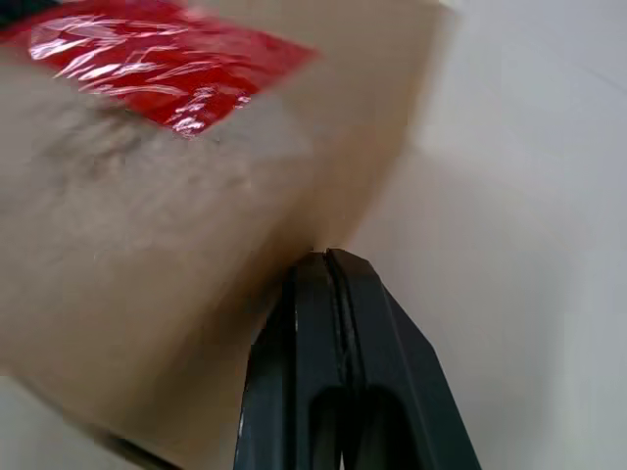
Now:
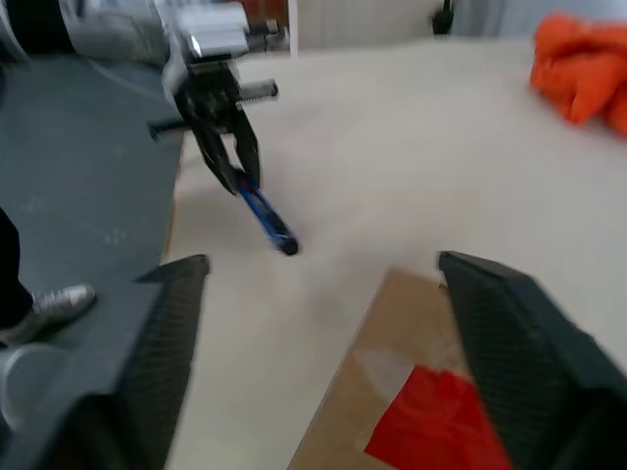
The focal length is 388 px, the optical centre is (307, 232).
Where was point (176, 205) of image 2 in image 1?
out of view
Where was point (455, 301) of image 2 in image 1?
on the gripper
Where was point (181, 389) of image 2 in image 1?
on the gripper
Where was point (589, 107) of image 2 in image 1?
out of view
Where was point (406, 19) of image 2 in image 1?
out of view
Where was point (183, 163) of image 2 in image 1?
out of view
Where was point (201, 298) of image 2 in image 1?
on the gripper
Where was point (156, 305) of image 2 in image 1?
on the gripper
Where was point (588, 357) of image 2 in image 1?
on the gripper
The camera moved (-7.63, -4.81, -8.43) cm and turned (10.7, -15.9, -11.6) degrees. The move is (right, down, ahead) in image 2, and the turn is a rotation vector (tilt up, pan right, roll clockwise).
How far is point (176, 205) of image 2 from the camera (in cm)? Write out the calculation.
Match in image 1: out of view, so can't triangulate
Depth by eye ≈ 34.1 cm
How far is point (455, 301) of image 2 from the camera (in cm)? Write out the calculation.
Match in image 1: it moves with the camera, so can't triangulate
Depth by eye ≈ 9.5 cm
